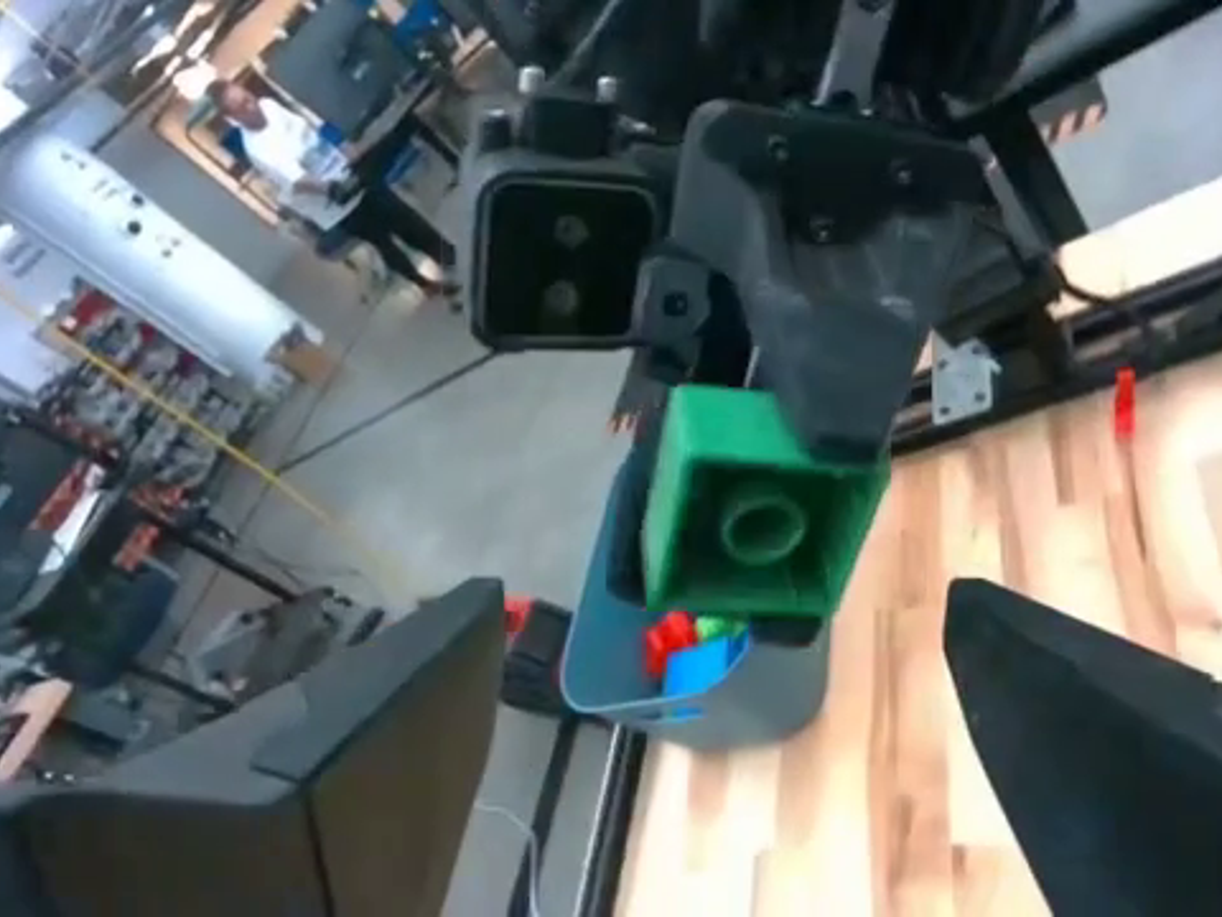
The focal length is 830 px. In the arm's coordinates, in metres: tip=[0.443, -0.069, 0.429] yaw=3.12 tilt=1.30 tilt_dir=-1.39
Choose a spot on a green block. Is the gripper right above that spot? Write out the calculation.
Green block: at (757, 523)
Spot straight below the gripper: below the picture
Error right in the picture ≈ 0.001 m
Error up in the picture ≈ 0.024 m
Picture right, in the arm's axes = (cos(yaw), sin(yaw)) = (cos(3.12), sin(3.12)) = (-1.000, 0.022)
Picture up, in the arm's axes = (-sin(yaw), cos(yaw)) = (-0.022, -1.000)
Move = error right * picture right + error up * picture up = 0.001 * (-1.000, 0.022) + 0.024 * (-0.022, -1.000) = (-0.002, -0.024) m
New position = tip + move = (0.443, -0.069) + (-0.002, -0.024) = (0.441, -0.093) m
Length of the move = sqrt((-0.002)^2 + (-0.024)^2) = 0.024 m
Lined up (within 0.02 m)? 0.024 >= 0.02, so no
